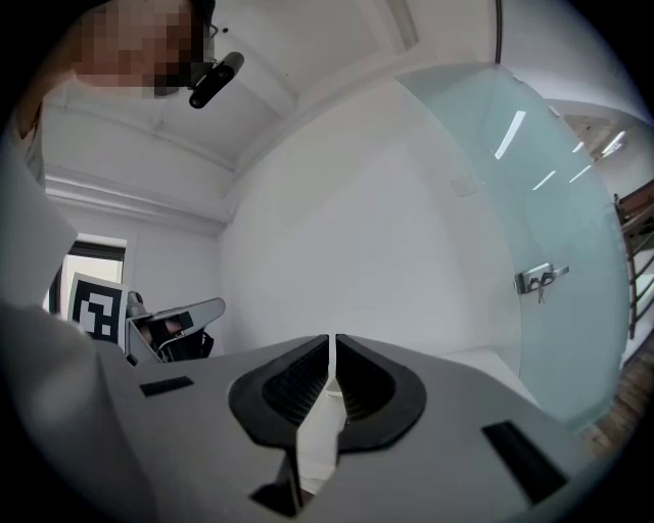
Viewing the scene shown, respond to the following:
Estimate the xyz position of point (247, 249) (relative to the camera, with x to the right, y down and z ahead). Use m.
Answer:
(-0.720, -0.092, 1.283)

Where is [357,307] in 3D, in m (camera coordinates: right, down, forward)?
(0.142, 0.239, 0.742)

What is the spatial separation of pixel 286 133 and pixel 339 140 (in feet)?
3.51

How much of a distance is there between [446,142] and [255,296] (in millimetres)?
1608

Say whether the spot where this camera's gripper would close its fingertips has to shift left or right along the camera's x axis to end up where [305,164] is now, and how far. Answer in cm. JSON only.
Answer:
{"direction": "left", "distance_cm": 16.7}

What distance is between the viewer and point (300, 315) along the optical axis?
91.4cm

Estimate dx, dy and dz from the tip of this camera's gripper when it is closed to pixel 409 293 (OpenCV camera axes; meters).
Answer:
(0.361, 0.095, 0.519)

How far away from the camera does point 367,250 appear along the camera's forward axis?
29.19 inches

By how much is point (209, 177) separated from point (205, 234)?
842 mm

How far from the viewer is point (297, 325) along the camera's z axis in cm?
92.1

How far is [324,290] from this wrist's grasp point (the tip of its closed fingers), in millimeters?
748

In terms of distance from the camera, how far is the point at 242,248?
1335 mm

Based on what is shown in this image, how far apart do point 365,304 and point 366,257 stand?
22.9 centimetres

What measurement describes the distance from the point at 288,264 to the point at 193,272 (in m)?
1.33

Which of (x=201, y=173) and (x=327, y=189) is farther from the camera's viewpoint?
(x=201, y=173)

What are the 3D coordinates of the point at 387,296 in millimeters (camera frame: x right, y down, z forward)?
(271, 169, 672)

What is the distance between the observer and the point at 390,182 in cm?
70.4

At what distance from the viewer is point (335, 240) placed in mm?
838

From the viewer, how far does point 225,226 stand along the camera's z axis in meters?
1.61

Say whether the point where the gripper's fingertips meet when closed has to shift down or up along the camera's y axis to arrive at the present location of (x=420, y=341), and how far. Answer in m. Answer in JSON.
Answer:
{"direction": "down", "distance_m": 0.306}

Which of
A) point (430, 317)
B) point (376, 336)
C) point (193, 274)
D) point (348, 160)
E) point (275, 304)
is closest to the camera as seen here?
point (430, 317)

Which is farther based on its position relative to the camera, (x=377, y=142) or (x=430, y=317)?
(x=377, y=142)

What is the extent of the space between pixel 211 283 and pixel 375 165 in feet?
6.53

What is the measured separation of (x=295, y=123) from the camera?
1.43 meters

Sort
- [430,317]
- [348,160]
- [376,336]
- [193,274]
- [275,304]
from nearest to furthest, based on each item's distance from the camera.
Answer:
[430,317]
[376,336]
[348,160]
[275,304]
[193,274]

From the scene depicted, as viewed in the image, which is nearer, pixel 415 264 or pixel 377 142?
pixel 415 264

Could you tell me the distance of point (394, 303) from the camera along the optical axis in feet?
2.14
